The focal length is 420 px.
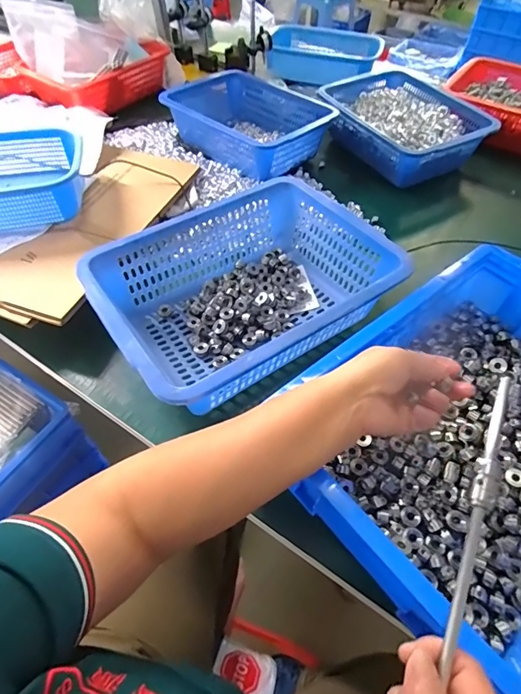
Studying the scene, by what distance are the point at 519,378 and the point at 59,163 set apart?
0.796 meters

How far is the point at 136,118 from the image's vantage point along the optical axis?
3.109 feet

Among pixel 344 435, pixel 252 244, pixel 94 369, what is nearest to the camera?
pixel 344 435

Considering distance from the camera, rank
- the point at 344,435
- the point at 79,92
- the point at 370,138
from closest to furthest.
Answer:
the point at 344,435 → the point at 370,138 → the point at 79,92

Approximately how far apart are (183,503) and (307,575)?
72.6cm

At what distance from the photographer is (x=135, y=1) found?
975mm

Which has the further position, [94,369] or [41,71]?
[41,71]

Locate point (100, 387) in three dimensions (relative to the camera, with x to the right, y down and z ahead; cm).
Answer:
(-21.3, 5.4, 55.5)

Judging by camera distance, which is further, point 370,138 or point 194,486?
point 370,138

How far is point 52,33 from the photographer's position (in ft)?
2.854

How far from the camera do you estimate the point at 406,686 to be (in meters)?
0.255

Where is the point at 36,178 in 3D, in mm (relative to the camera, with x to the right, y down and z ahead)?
(-391, -295, 726)

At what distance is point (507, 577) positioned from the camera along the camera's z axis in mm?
391

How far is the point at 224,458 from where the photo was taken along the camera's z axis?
339 mm

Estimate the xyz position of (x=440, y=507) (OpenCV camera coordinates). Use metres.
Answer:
(0.187, 0.166, 0.430)

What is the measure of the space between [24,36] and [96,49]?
143 mm

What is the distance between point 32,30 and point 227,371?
3.107ft

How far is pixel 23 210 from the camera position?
62.1 centimetres

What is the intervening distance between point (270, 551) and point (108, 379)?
0.717 meters

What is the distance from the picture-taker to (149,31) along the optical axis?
998 mm

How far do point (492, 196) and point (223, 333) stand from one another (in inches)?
24.52

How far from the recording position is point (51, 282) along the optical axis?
0.625m

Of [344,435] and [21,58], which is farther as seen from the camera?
[21,58]
